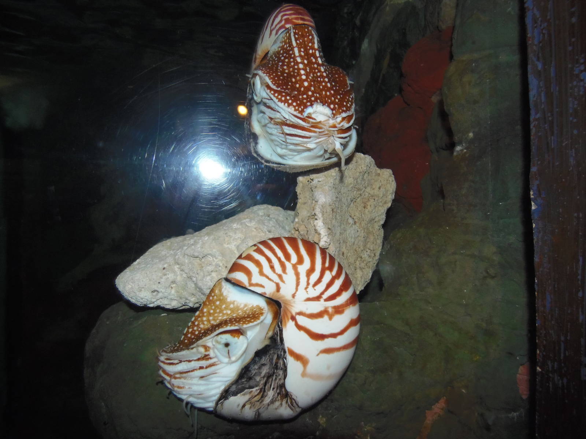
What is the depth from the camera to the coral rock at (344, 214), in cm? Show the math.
Edges: (358, 152), (358, 293)
Physical span parallel to the image plane ≈ 18.9 cm
Apparent span = 293 − 152 = 141 px
Focal length ≈ 410 px
Distance = focal length × physical span / apparent span = 410 × 18.9 / 141 = 55.0 cm
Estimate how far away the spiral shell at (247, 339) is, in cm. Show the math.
Edges: (324, 249), (196, 407)
Physical span parallel to the image plane ≈ 21.1 cm
Apparent span = √((324 − 196)² + (407 − 249)²) = 203 px
Distance = focal length × physical span / apparent span = 410 × 21.1 / 203 = 42.6 cm
